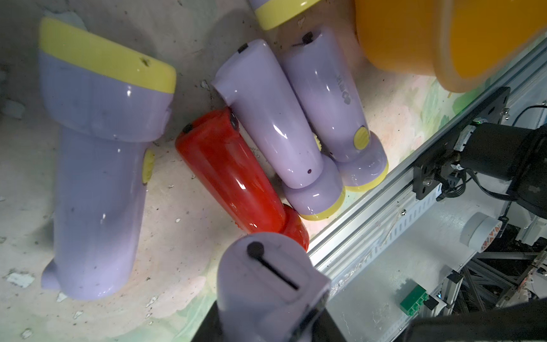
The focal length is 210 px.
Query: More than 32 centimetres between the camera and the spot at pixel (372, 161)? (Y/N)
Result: N
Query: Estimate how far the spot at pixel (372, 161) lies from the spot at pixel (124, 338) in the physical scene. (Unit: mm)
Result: Roughly 237 millimetres.
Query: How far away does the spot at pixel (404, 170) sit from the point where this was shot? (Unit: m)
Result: 0.279 metres from the camera.
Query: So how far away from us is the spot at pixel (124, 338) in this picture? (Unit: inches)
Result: About 6.4 inches.
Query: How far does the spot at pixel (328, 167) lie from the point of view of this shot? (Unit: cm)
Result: Roughly 15.3 centimetres from the viewpoint.
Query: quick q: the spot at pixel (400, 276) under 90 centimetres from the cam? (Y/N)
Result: Y
